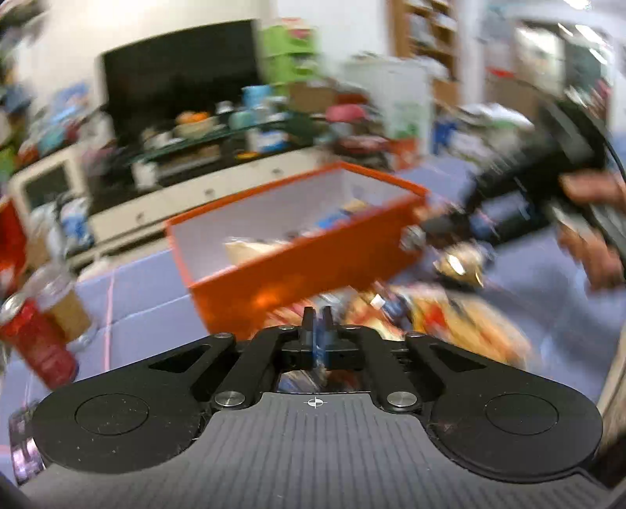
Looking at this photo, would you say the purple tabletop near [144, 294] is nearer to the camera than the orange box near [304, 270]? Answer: no
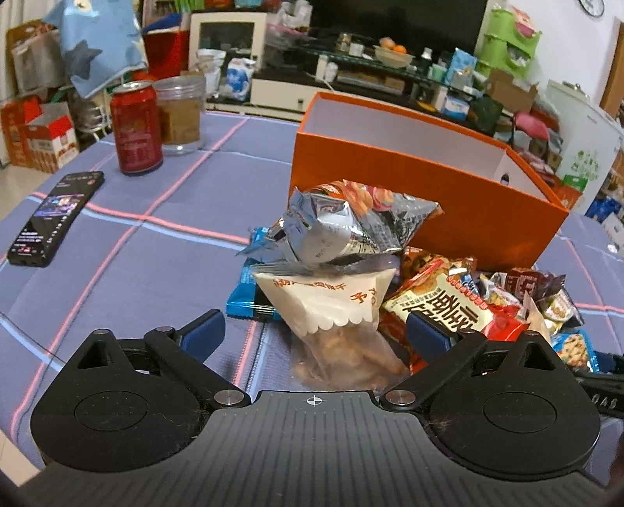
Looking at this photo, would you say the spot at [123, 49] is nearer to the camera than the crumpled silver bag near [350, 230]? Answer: no
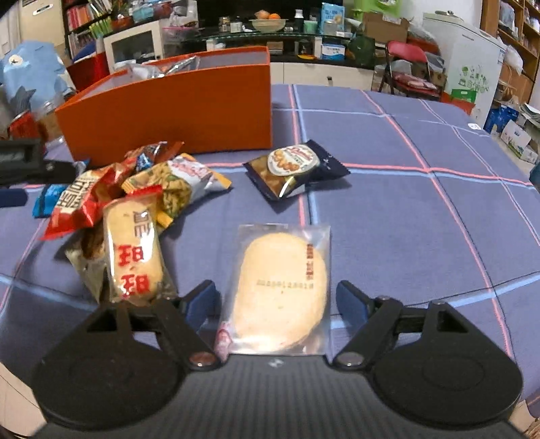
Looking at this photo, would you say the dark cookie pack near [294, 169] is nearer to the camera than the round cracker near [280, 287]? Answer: no
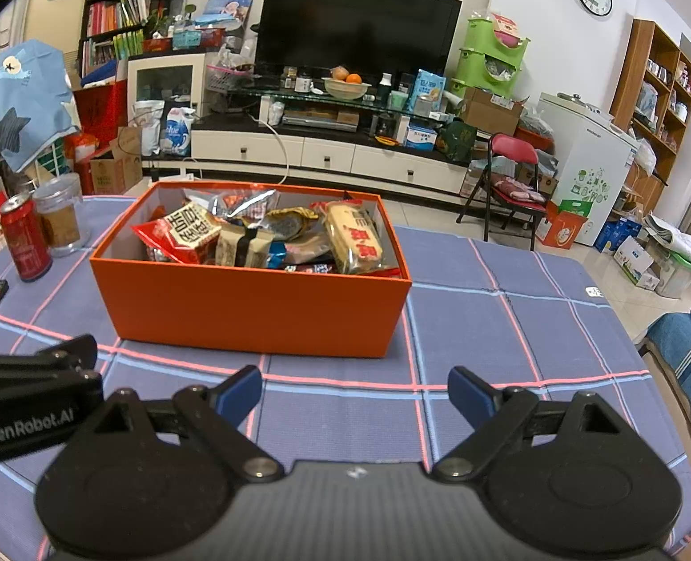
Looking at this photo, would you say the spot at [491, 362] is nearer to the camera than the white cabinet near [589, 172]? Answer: yes
